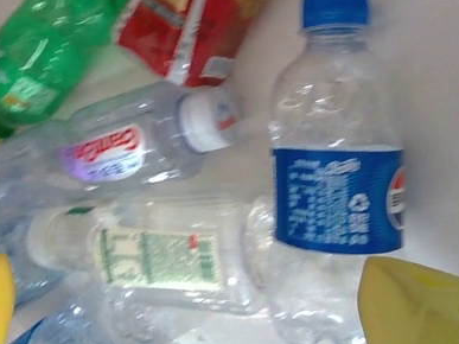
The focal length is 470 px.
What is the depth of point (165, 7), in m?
0.222
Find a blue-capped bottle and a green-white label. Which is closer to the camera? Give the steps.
Blue-capped bottle: pixel (333, 129), depth ~ 18.7 cm
Green-white label: pixel (136, 259), depth ~ 23.7 cm
Compare the depths: 18.7 < 23.7
Answer: blue-capped bottle
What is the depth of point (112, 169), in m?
0.249
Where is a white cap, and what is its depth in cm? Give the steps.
Position in the image: (210, 116)
Opposite edges: (200, 90), (220, 149)
Apparent size = sqrt((220 - 200)**2 + (149 - 90)**2) = 62 px
Physical size ~ 3.1 cm
Distance = focal length * physical size / apparent size = 470 * 3.1 / 62 = 23.5 cm
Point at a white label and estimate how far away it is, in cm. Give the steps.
Position in the image: (109, 155)
Opposite edges: (99, 136), (114, 181)
Apparent size = sqrt((114 - 99)**2 + (181 - 136)**2) = 47 px
Physical size ~ 2.6 cm
Distance = focal length * physical size / apparent size = 470 * 2.6 / 47 = 26.0 cm
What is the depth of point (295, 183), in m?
0.194
